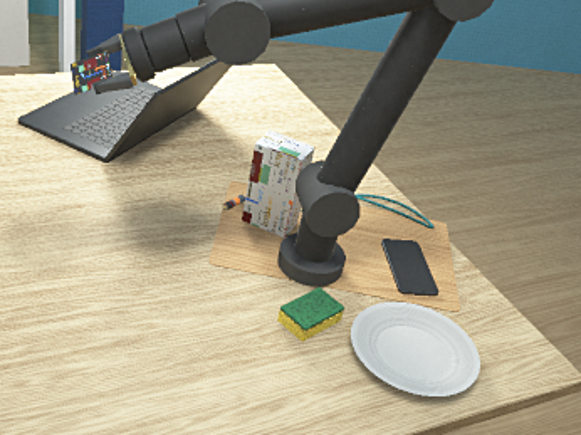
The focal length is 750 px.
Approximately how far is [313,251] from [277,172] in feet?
0.499

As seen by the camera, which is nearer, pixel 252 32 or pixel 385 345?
pixel 252 32

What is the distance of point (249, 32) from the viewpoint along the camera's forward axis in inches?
38.28

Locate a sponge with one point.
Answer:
(311, 314)

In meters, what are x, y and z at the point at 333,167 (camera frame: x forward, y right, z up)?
(1.137, 0.064, 0.075)

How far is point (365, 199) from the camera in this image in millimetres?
1470

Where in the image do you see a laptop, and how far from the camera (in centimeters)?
(113,113), 155.6 centimeters

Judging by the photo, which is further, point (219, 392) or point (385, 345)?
point (385, 345)

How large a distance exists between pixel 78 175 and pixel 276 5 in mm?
575

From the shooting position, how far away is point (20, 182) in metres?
1.318

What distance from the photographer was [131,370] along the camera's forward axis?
3.301 ft

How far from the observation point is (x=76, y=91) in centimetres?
96.5

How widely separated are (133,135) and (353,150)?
482mm

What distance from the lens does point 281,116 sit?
170.9cm

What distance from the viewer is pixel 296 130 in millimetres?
1670

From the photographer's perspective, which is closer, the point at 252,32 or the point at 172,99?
the point at 252,32

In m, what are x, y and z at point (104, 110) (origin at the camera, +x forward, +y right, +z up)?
(1.561, -0.389, 0.224)

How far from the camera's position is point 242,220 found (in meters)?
1.343

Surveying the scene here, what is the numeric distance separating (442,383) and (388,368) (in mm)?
80

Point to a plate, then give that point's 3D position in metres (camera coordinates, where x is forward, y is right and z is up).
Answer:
(415, 348), at (1.146, 0.192, -0.202)

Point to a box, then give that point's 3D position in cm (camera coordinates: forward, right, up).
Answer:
(276,183), at (127.6, -2.5, 5.6)
